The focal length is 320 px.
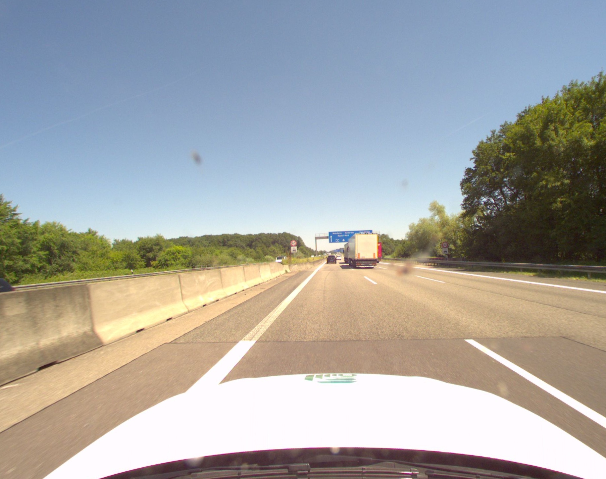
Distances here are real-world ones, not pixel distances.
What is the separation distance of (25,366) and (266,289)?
10.9 meters

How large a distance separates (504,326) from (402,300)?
429 cm

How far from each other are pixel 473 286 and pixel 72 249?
5808 cm

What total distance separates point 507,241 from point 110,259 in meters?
51.3

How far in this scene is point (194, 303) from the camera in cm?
1015

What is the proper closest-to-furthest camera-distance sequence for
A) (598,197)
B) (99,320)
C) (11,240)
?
(99,320) < (598,197) < (11,240)

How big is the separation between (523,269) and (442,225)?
127 ft

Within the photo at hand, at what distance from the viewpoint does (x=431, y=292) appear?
12.6 meters

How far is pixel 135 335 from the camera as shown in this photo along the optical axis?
22.6ft

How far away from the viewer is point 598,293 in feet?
34.0

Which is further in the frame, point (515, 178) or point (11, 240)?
point (11, 240)

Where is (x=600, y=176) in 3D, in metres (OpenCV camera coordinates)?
(23.73, -4.96, 23.94)

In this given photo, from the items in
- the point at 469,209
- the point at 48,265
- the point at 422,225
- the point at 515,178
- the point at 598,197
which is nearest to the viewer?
the point at 598,197

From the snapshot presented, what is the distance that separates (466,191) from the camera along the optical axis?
3543 centimetres

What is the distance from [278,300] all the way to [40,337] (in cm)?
712

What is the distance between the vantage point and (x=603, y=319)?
659 centimetres

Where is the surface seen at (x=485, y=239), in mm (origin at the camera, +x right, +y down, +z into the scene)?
(20812, 13, 34847)

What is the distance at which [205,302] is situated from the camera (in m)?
10.9

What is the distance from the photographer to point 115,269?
45.7m

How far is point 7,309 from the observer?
4.69 m

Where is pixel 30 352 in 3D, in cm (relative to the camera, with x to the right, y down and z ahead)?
(-388, 161, 487)

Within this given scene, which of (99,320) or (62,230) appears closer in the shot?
(99,320)

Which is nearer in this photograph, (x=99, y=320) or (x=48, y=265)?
(x=99, y=320)
